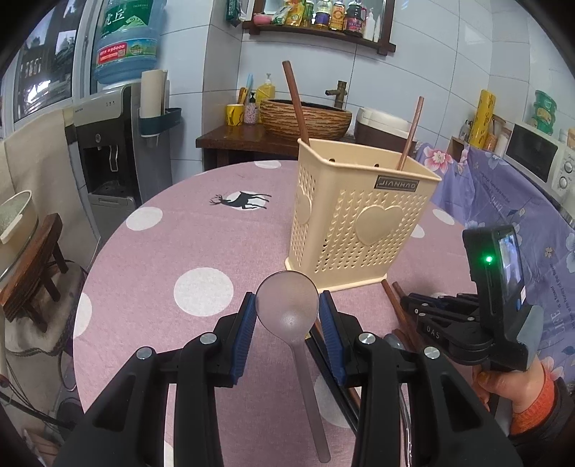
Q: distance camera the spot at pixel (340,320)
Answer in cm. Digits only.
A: 9.0
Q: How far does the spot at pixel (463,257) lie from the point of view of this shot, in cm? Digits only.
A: 34.4
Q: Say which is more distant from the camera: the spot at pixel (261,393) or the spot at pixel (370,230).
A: spot at pixel (370,230)
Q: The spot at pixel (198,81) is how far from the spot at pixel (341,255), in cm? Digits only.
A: 84.5
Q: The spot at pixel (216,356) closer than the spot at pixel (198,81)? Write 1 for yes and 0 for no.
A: 1
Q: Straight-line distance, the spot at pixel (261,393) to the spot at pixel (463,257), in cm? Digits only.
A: 43.4
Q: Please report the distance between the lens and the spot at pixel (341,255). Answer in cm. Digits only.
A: 22.0
